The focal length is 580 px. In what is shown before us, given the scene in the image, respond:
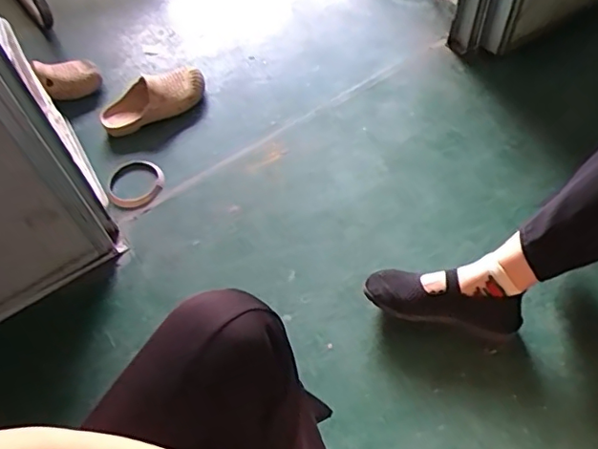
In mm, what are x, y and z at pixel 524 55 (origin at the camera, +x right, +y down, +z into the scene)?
(481, -359, 1226)

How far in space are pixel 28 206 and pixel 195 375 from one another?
0.47 m

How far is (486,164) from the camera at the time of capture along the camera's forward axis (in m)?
1.10

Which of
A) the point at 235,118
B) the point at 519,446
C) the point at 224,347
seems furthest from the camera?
the point at 235,118

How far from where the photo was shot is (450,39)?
1220 mm

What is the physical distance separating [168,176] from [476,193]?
579 millimetres

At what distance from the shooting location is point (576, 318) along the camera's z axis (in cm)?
96.1

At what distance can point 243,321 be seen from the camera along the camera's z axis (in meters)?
0.53

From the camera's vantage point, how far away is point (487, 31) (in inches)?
45.65

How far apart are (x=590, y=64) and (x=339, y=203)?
0.68m

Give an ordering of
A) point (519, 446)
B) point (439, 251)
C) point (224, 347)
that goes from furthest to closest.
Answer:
point (439, 251) → point (519, 446) → point (224, 347)

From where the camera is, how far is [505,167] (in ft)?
3.58

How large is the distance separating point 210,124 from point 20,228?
16.88 inches

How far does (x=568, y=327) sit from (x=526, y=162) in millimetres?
327

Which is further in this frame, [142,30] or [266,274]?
[142,30]

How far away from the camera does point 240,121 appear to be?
1154 millimetres

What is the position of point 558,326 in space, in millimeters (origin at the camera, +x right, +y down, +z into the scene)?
(427, 167, 948)

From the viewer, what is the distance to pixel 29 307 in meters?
1.00

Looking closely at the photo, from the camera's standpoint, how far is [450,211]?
3.433 ft

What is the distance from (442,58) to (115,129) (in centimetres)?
68.9

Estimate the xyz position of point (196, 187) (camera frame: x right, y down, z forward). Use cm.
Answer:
(-19.4, -7.0, 108.9)

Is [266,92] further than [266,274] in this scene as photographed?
Yes
